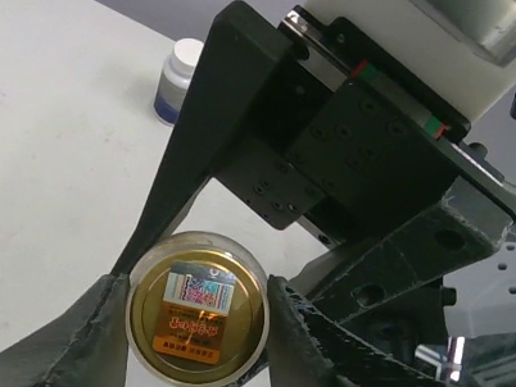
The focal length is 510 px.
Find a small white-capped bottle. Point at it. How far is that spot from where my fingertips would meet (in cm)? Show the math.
Where the fingertips would meet: at (199, 286), depth ≈ 14.9 cm
Small white-capped bottle: at (180, 65), depth ≈ 49.1 cm
Forward = object depth − fingertip depth = 49.1 − 14.9 = 34.2 cm
Right of the fingertips ≈ -1.9 cm
Down from the fingertips ≈ -17.4 cm
Straight-line distance = √(forward² + right² + down²) = √(34.2² + (-1.9)² + (-17.4)²) = 38.4 cm
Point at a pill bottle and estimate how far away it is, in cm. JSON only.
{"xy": [197, 317], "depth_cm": 13.5}
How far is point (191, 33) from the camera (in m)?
0.659
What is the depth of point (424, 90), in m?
0.142
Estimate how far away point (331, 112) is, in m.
0.151
